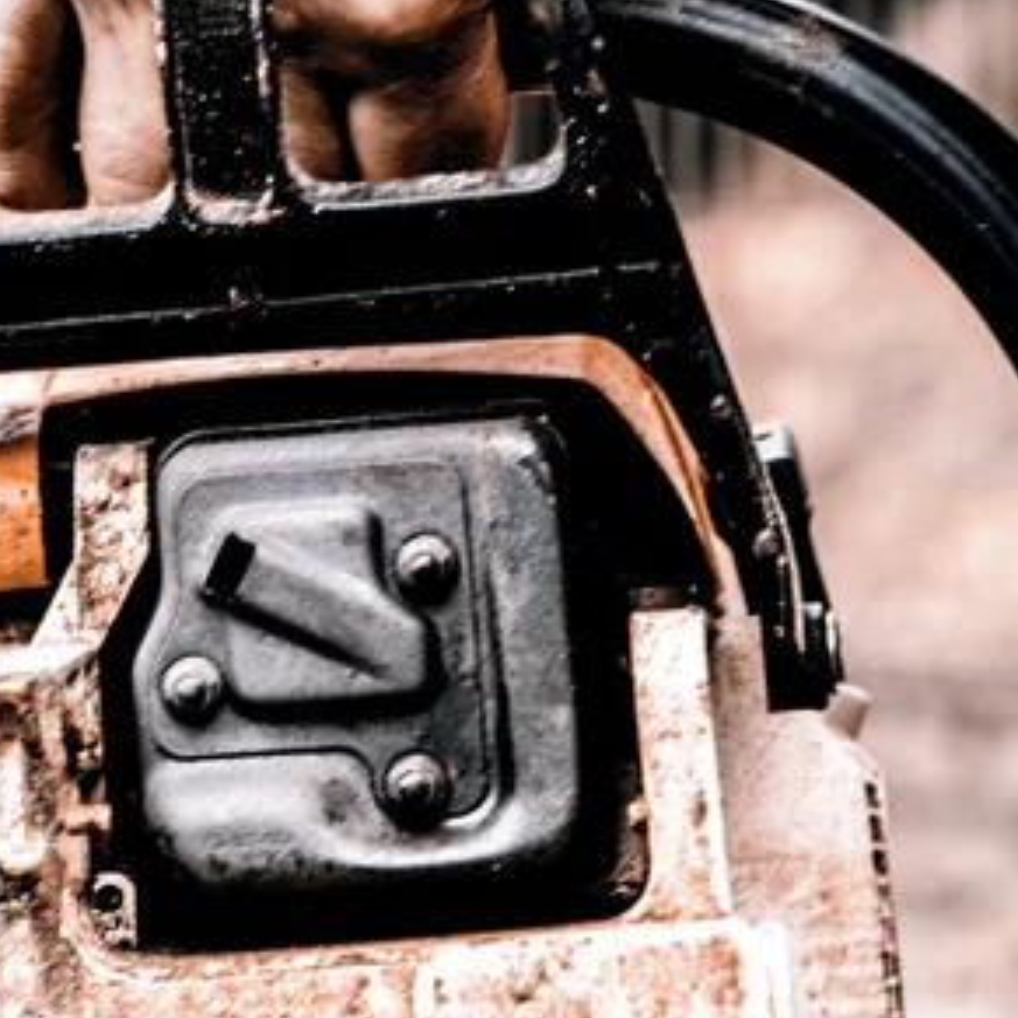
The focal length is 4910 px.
Input: The black plastic engine cover — how wide is it in reality?
Output: Approx. 0.080m.
